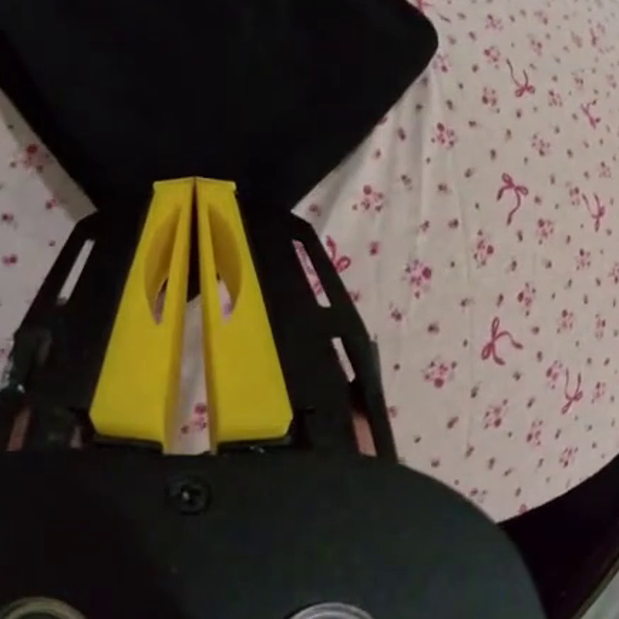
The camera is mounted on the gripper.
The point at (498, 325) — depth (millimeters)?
About 239 millimeters.
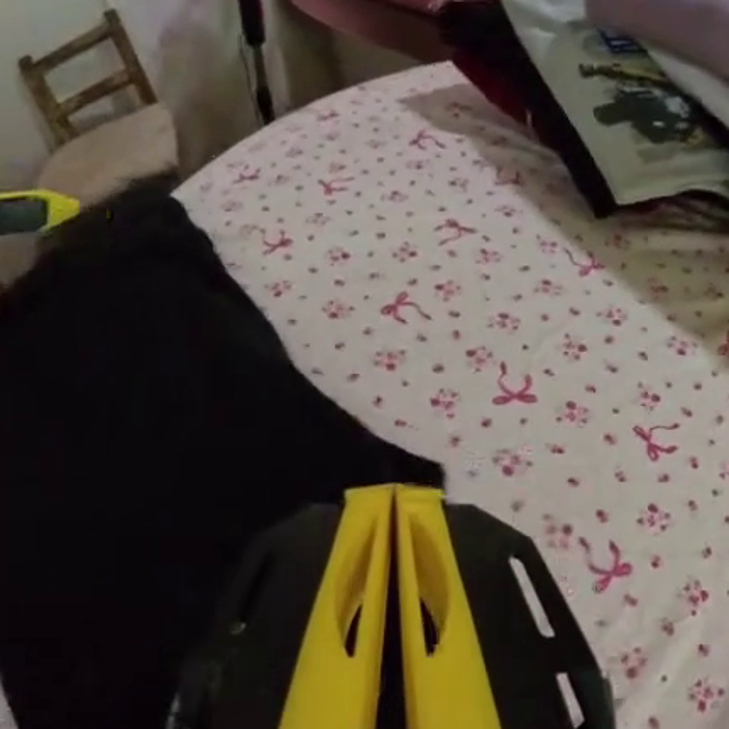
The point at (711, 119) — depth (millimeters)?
About 293 millimeters.
